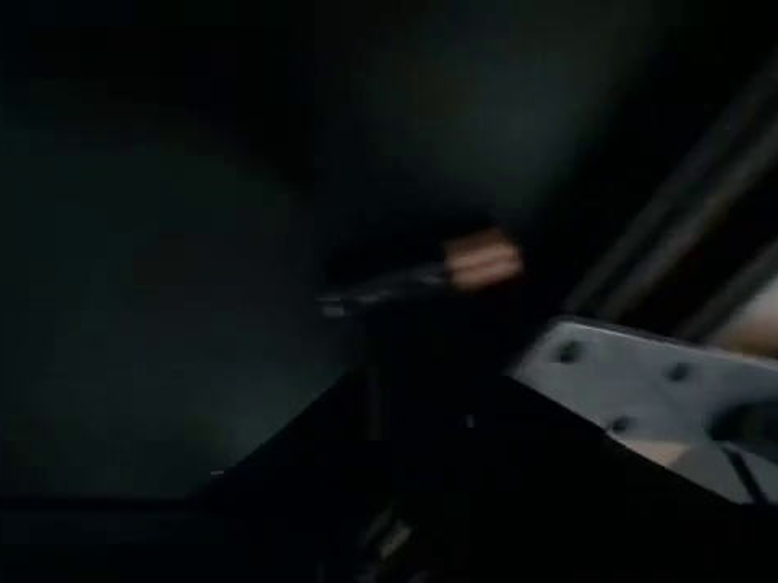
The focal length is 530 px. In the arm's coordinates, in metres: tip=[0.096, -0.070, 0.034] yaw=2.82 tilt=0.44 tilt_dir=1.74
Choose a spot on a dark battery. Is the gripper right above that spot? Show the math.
Dark battery: at (414, 279)
Where the gripper would land: (375, 255)
Error right in the image ~ 0.009 m
Error up in the image ~ -0.006 m
Image right, in the arm's axes = (cos(yaw), sin(yaw)) = (cos(2.82), sin(2.82)) = (-0.949, 0.316)
Image up, in the arm's axes = (-sin(yaw), cos(yaw)) = (-0.316, -0.949)
Move = error right * image right + error up * image up = 0.009 * (-0.949, 0.316) + (-0.006) * (-0.316, -0.949) = (-0.007, 0.009) m
New position = tip + move = (0.096, -0.070) + (-0.007, 0.009) = (0.089, -0.061) m
Distance to move = sqrt((-0.007)**2 + 0.009**2) = 0.011 m
Lined up (within 0.02 m)? 0.011 < 0.02, so yes
